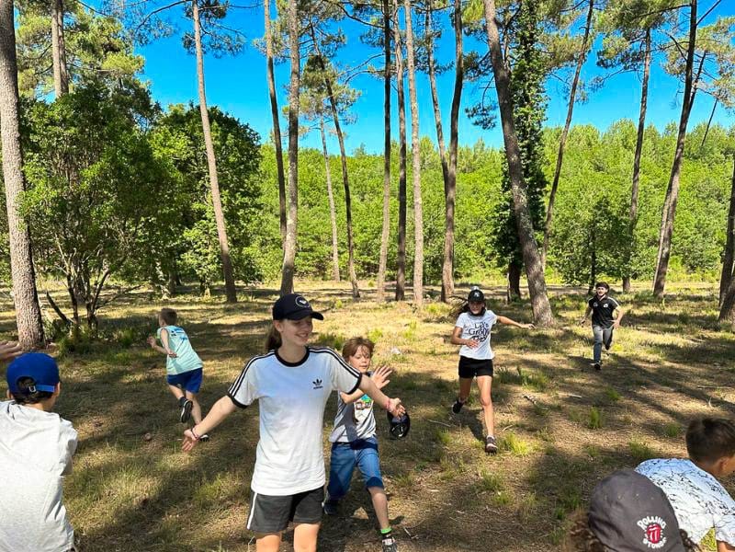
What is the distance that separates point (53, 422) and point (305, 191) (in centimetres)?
5109

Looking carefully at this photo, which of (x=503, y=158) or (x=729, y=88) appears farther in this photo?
(x=503, y=158)

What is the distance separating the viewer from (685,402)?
22.8 feet

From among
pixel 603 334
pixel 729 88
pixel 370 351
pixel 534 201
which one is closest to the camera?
pixel 370 351

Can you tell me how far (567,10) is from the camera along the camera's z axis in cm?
2031

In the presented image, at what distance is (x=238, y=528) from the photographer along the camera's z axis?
3.85 m

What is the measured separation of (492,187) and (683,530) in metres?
58.8

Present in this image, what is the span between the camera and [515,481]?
183 inches

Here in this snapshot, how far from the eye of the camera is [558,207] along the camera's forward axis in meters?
32.4

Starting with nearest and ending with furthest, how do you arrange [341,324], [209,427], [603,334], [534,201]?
1. [209,427]
2. [603,334]
3. [341,324]
4. [534,201]

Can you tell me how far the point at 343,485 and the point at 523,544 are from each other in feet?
4.96

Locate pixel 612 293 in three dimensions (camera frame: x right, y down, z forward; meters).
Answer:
(13.28, 0.97, 24.48)

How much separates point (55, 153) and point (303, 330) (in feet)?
34.3

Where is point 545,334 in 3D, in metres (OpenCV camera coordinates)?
(4.84, 1.59, 12.28)

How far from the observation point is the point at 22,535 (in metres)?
2.02

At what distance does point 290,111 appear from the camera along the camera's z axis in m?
14.2

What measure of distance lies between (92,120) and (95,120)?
65mm

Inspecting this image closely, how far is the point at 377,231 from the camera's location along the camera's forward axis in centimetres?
4391

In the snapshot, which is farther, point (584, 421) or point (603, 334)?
point (603, 334)

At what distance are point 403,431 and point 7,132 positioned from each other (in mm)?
10227

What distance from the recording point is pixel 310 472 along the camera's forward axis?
8.21 feet

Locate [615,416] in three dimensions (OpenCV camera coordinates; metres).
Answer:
(3.54, 2.00, 6.46)

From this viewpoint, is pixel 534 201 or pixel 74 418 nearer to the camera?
pixel 74 418
